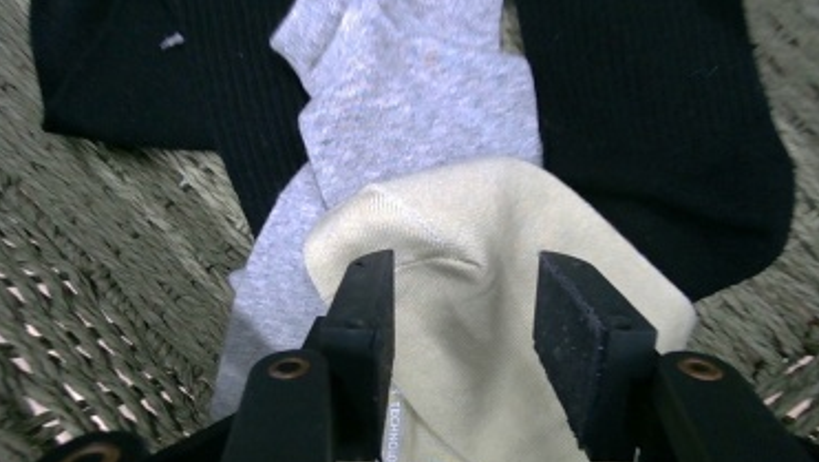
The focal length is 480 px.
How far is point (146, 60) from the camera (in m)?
0.155
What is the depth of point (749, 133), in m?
0.155
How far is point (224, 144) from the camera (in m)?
0.156
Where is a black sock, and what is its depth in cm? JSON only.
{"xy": [661, 144], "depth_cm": 15.4}
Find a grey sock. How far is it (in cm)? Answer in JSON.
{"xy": [424, 105], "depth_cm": 14.5}
